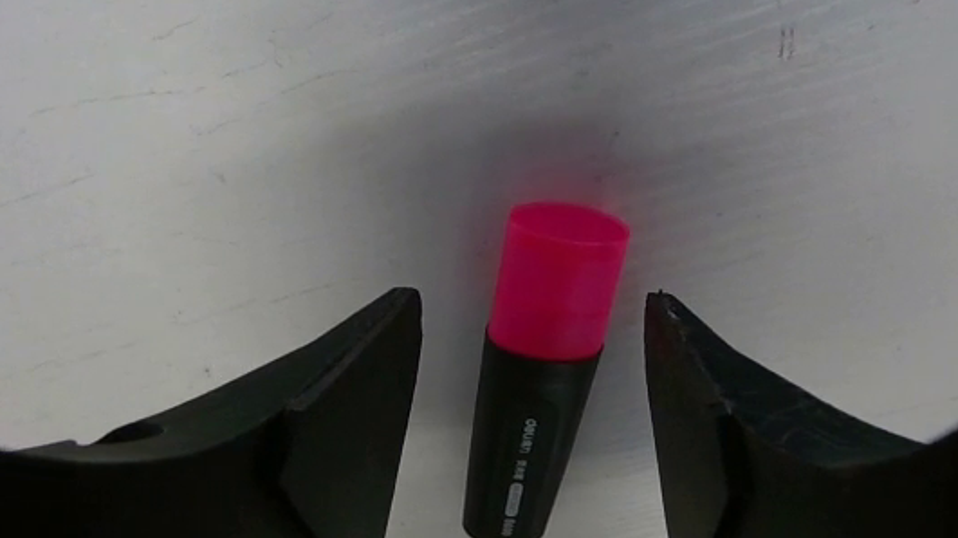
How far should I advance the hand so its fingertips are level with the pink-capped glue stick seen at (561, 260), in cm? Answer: 0.7cm
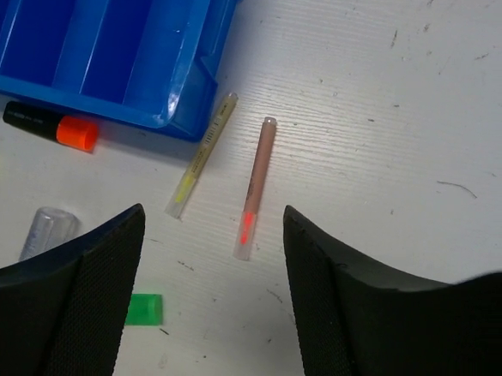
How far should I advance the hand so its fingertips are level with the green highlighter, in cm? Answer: 0.9cm
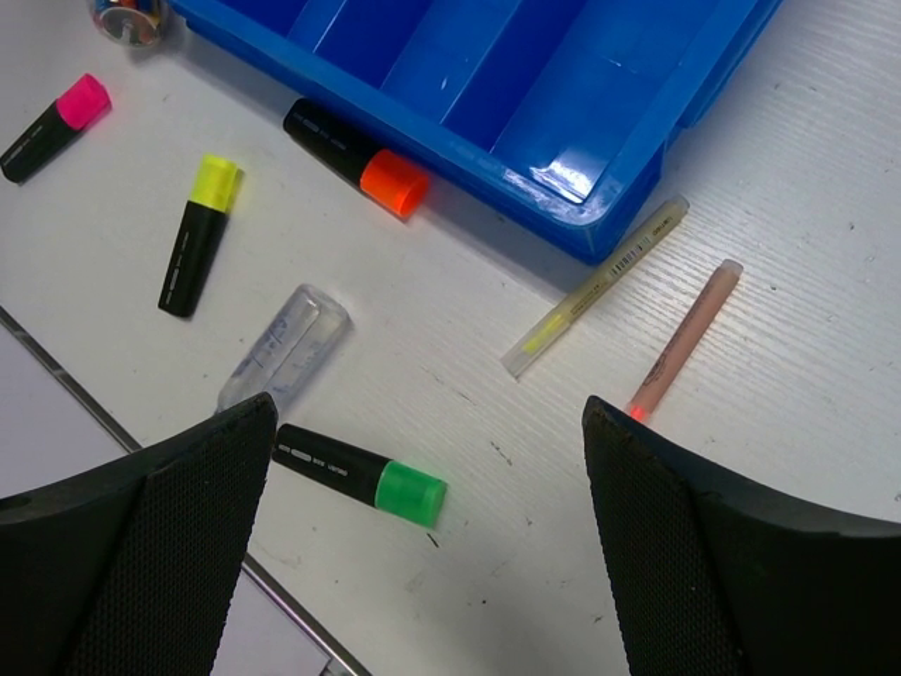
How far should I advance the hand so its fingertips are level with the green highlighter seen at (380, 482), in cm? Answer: 4.6cm
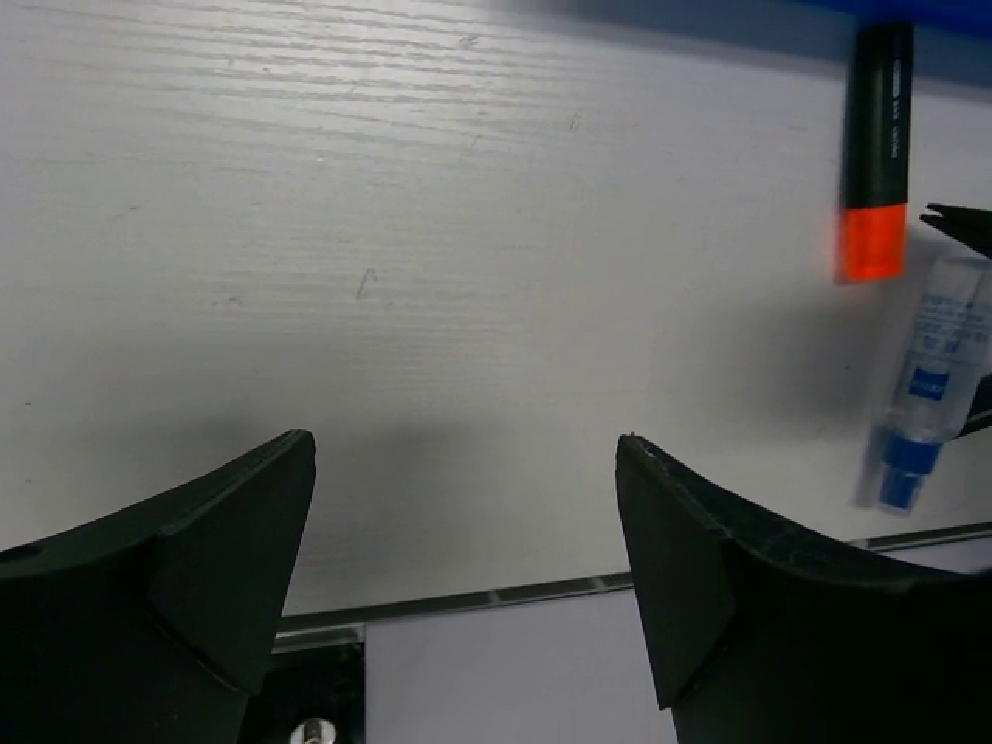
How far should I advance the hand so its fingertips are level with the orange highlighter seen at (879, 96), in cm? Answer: 16.9cm
